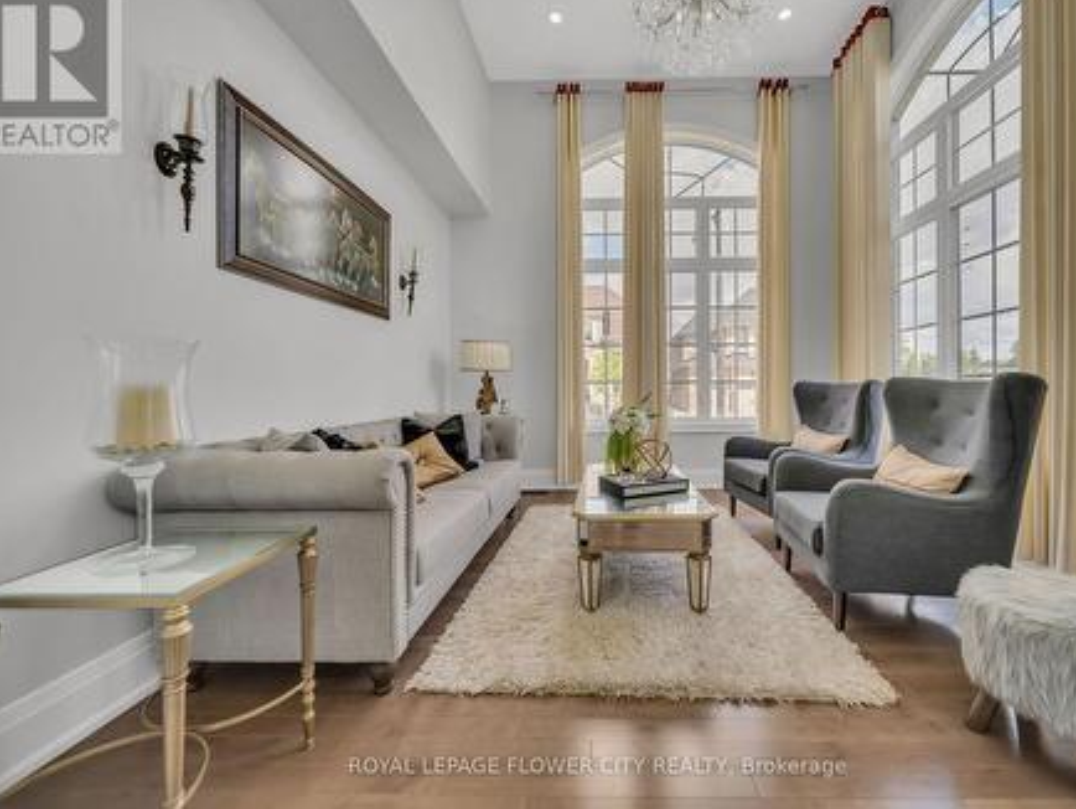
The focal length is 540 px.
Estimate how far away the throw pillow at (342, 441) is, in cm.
249.7
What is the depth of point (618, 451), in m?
2.803
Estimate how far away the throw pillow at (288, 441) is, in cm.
212.5
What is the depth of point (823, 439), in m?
3.604
